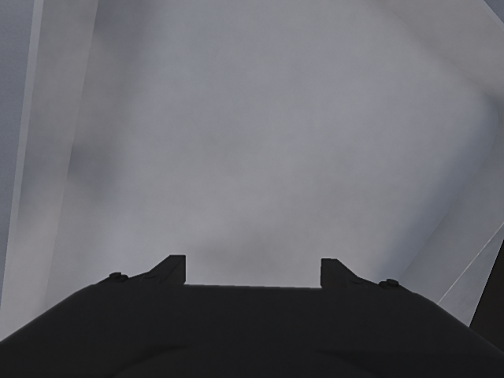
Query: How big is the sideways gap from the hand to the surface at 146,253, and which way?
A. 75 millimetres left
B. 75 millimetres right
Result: A
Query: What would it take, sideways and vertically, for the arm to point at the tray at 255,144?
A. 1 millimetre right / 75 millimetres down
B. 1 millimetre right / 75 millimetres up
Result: B
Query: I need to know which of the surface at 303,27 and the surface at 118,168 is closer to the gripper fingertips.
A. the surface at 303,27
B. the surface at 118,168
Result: B
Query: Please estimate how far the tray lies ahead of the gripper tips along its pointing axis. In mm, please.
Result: 22 millimetres.
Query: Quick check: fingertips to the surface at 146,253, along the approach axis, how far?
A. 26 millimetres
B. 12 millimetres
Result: A
